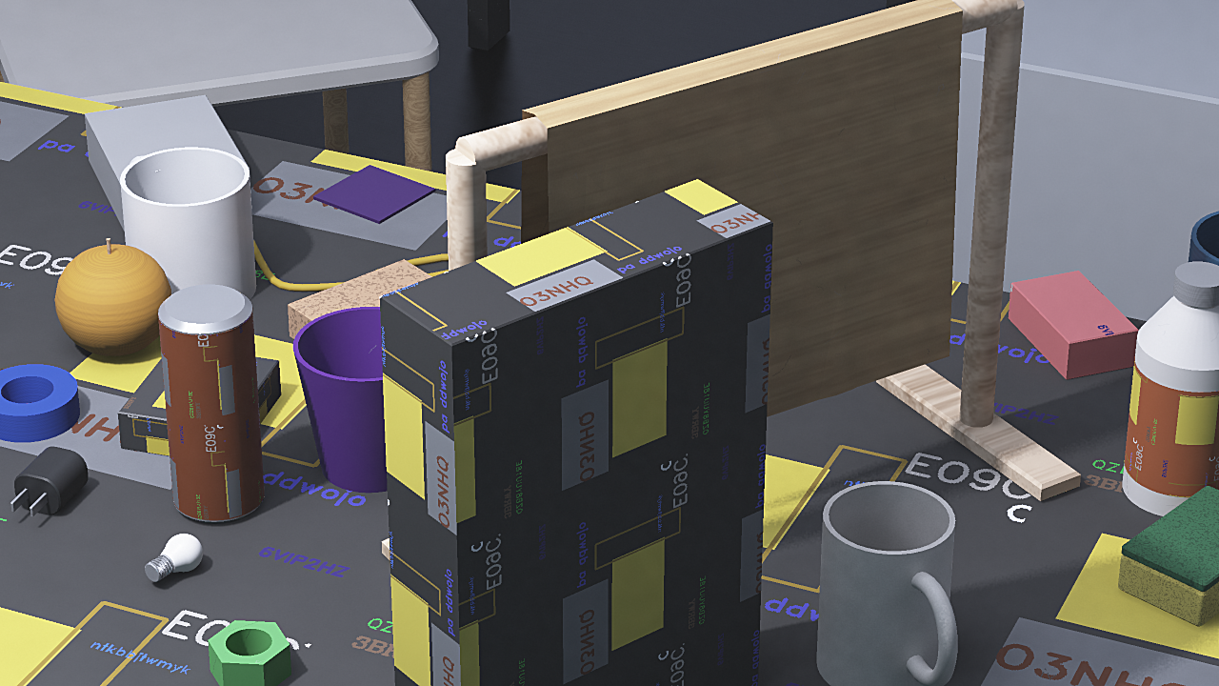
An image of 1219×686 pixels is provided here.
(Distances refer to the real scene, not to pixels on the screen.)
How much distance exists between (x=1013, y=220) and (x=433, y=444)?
1784 mm

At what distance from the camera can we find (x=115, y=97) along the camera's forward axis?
3150 millimetres

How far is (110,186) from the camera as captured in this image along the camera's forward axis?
214.8 centimetres

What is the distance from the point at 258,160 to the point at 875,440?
0.551 meters

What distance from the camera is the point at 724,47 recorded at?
4.328 meters

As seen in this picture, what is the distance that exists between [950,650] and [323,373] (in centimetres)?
41.2

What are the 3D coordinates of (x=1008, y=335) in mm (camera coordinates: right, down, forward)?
(255, -5, 2012)

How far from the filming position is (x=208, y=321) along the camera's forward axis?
1.758m

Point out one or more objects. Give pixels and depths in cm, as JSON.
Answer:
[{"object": "charger", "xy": [49, 481], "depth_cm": 181.8}]

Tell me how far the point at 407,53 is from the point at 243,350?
149.0cm

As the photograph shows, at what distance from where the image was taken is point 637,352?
1.514 metres

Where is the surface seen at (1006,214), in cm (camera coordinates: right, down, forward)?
(23.0, -7.4, 182.5)

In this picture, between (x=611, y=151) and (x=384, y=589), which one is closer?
(x=611, y=151)

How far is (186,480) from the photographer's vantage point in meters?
1.810

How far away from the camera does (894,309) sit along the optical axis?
1.795 meters

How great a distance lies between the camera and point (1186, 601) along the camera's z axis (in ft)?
5.692

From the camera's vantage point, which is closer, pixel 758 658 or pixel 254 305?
pixel 758 658
